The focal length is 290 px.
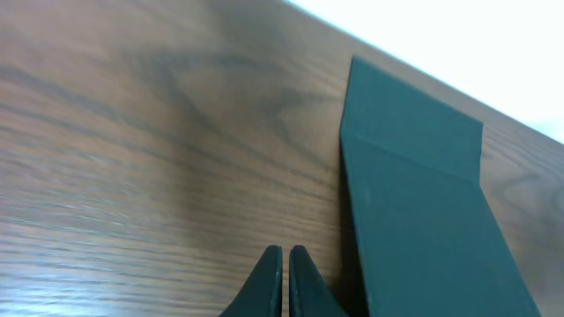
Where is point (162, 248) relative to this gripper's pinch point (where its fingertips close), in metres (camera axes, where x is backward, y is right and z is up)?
(-0.091, -0.078, -0.025)

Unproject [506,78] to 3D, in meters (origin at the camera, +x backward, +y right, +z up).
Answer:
(-0.324, 0.254, 0.091)

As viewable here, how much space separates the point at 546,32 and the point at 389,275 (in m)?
0.273

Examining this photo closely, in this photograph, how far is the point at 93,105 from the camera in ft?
0.585

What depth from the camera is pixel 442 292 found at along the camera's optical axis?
0.681 feet

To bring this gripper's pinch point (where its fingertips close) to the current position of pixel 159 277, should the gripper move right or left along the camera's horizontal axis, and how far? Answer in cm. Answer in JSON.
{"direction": "left", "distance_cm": 8.0}

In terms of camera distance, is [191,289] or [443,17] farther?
[443,17]

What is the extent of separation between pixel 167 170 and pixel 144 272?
6.6 centimetres

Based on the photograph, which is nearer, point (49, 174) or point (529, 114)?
point (49, 174)

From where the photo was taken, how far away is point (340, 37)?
27.3 cm

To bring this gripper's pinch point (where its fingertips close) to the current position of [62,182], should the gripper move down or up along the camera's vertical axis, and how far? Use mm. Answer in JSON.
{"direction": "up", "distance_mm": 19}

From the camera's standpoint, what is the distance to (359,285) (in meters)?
0.248

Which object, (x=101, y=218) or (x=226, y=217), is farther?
(x=226, y=217)

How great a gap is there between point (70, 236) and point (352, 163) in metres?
0.202

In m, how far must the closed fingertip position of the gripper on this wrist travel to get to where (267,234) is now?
0.125

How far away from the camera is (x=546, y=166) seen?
0.413 m

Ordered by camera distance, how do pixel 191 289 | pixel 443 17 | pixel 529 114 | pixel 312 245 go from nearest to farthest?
pixel 191 289, pixel 312 245, pixel 443 17, pixel 529 114

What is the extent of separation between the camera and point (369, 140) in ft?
0.870

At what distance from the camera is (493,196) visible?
348 millimetres

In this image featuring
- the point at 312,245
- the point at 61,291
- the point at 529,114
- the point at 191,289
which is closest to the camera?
the point at 61,291

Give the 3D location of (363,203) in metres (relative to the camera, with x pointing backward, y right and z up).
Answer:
(-0.220, 0.061, -0.035)

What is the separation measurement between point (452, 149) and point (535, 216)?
19.1 cm

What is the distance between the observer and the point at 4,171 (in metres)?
0.156

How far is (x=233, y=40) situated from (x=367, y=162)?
0.150 m

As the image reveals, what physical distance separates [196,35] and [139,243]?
15.1 centimetres

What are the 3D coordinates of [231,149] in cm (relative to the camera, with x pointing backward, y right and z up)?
(-21.3, -3.9, 0.7)

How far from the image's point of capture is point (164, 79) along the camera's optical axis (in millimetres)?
199
